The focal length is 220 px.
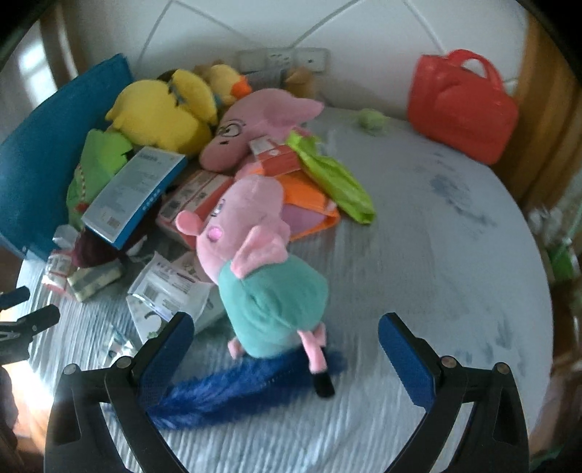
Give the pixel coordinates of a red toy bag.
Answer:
[462,109]

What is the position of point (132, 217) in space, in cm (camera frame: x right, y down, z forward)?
(-19.5, -3.8, 23.4)

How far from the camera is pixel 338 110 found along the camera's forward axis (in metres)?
0.548

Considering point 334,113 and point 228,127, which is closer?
point 228,127

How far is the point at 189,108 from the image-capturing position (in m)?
0.309

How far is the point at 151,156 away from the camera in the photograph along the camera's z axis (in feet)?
0.932

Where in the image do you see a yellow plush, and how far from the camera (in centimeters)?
(164,113), 27.1 centimeters

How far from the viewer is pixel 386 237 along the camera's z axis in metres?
0.312

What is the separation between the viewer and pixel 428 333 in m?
0.233

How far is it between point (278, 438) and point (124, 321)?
25.3 centimetres

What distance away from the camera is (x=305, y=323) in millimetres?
189

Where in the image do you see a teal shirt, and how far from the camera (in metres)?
(262, 277), 0.194 metres

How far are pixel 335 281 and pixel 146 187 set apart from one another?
0.927ft

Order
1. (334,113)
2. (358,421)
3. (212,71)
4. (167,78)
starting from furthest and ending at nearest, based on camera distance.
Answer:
1. (334,113)
2. (212,71)
3. (167,78)
4. (358,421)

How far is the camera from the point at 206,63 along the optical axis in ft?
1.560

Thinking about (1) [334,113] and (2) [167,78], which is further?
(1) [334,113]

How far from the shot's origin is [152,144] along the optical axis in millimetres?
294

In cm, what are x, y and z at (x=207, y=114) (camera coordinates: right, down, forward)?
(-13.9, -23.5, 32.9)

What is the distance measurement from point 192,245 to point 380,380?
288 mm

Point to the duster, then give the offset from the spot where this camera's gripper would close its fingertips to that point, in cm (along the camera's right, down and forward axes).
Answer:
(233,389), offset (-5.7, 11.2, 6.6)

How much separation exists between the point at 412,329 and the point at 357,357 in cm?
8.2
